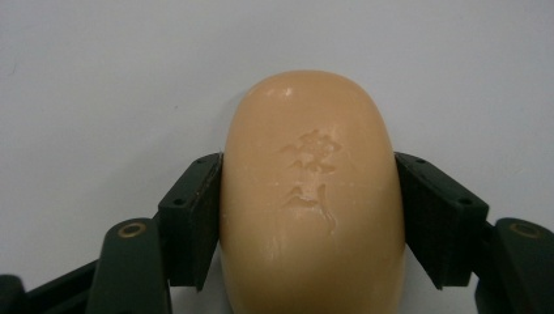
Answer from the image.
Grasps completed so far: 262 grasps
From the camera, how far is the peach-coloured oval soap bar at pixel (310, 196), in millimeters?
approx. 72 mm
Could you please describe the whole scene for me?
A smooth, peach-coloured oval object that looks like a bar of soap sits between two dark gripper jaws. Its top has some shallow engraved or dented marks. The background is a plain, pale white surface.
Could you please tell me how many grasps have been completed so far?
So far, 262 grasps have been completed.
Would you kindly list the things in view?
A peach-coloured oval bar, dark gripper jaws, a white surface.
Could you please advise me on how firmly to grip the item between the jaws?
Gently but securely, from both sides.
